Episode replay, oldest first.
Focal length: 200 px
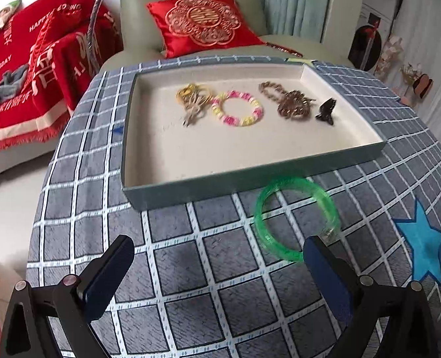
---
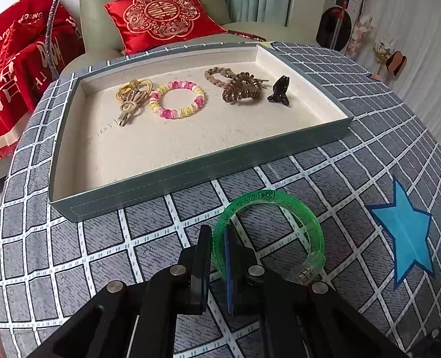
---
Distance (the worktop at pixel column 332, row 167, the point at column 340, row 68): 13.8 inches
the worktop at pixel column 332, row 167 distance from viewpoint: 7.1 inches
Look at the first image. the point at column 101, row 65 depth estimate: 32.4 inches
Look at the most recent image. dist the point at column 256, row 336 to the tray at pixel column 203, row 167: 4.8 inches
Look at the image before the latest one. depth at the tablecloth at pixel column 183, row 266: 5.4 inches
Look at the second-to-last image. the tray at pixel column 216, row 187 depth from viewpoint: 6.2 inches
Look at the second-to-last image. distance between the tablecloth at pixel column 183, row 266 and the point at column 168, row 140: 5.1 inches
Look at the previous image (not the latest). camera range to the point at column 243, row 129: 8.7 inches
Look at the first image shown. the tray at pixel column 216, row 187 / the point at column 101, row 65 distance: 43.2 inches
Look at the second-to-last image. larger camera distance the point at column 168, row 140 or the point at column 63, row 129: The point at column 63, row 129
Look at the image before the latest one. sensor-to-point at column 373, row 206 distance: 6.7 inches
